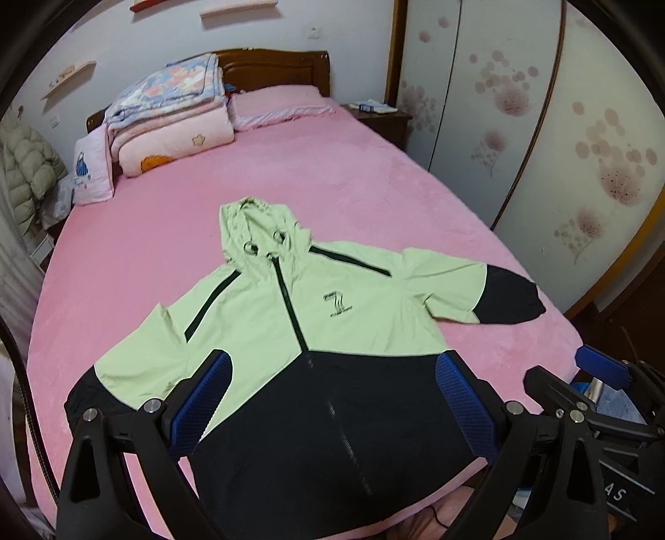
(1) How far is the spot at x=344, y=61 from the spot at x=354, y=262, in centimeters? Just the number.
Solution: 168.1
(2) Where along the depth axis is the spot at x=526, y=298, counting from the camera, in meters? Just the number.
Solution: 0.526
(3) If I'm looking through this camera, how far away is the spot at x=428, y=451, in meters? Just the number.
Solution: 0.334
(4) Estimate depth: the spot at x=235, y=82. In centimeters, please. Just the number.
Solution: 115.3
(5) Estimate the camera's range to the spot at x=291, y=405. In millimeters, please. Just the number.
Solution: 387
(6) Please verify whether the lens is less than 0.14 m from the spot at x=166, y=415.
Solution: Yes
